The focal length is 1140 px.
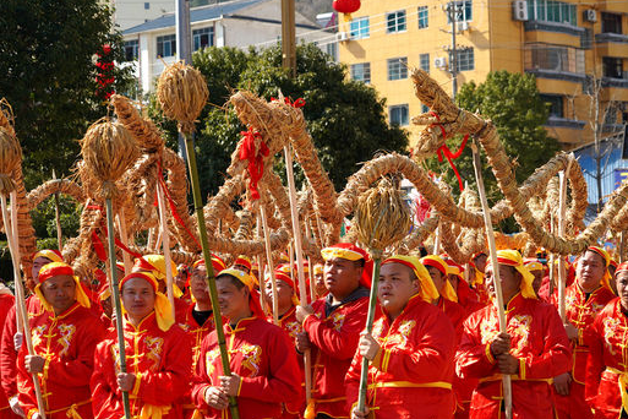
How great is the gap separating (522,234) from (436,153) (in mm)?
6152

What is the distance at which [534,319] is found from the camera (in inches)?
302

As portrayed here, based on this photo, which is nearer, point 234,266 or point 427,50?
point 234,266

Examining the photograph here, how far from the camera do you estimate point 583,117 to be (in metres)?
55.5

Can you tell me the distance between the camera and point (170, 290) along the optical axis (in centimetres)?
752

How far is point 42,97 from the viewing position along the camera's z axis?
16720 millimetres

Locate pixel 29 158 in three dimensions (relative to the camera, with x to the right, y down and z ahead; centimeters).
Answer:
(-423, -76, 1698)

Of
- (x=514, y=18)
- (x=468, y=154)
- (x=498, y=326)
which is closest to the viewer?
(x=498, y=326)

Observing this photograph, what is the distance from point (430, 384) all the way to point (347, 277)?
1033mm

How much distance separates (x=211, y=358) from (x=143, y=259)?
58.1 inches

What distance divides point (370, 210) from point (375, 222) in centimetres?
8

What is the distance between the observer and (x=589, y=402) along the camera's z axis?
8674 millimetres

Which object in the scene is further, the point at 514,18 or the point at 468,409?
the point at 514,18

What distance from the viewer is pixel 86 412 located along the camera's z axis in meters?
7.74

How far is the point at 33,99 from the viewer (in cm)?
1666

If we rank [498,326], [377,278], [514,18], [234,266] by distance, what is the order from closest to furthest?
[377,278]
[498,326]
[234,266]
[514,18]

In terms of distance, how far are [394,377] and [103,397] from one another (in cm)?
195

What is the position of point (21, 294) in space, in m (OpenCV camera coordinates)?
(-1.86, 0.54, 7.26)

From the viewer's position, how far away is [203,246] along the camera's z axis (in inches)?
241

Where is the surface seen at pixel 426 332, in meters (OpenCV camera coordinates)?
(0.64, 0.70, 6.44)

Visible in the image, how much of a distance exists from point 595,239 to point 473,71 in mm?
44690

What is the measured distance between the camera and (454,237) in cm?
1229

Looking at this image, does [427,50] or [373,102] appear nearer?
[373,102]
